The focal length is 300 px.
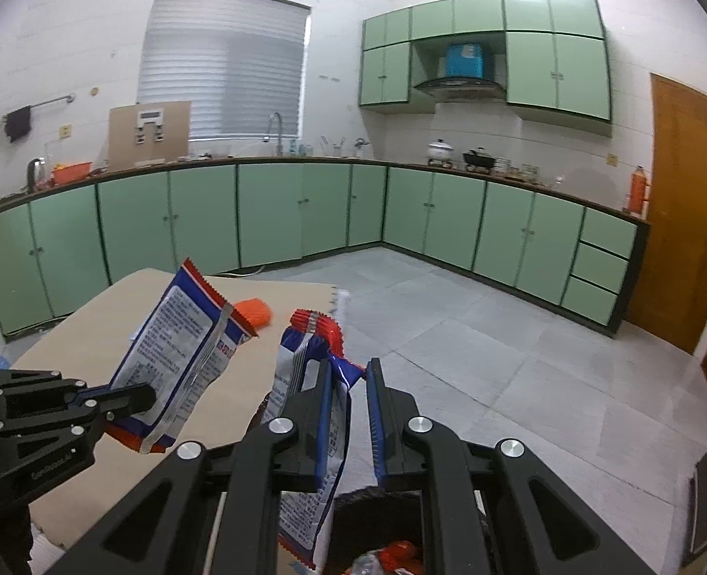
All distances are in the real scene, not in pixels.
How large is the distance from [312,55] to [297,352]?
2.912 metres

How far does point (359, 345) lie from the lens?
1.303 metres

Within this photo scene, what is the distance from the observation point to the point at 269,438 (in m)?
0.070

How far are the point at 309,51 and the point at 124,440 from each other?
2.942 metres

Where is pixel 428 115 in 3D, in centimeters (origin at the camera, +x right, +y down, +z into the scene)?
(74.0, -169.0, 256.0)

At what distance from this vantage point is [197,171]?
4.786 feet

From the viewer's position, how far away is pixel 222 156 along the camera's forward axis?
1584 mm

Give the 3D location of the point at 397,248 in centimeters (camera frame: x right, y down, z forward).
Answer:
(39.4, -34.6, 265.0)

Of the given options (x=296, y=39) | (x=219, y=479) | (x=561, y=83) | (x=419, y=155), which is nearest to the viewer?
(x=219, y=479)

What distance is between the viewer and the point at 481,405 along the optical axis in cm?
97.3

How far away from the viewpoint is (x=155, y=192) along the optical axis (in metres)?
1.337

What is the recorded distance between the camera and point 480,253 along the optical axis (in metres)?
2.034

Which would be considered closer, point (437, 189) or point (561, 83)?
point (561, 83)

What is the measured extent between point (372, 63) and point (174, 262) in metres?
2.517

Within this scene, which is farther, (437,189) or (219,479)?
(437,189)

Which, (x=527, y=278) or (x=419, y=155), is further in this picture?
(x=419, y=155)

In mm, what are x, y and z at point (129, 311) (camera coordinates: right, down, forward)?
(-428, 45, 460)

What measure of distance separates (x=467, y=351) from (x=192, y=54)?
261.4 cm

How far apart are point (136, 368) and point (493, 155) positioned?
107.40 inches

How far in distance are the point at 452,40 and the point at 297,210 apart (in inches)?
77.59

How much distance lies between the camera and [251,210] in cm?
178.6

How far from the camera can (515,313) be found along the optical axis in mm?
1653

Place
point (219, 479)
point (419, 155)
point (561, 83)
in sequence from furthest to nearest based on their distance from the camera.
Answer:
1. point (419, 155)
2. point (561, 83)
3. point (219, 479)
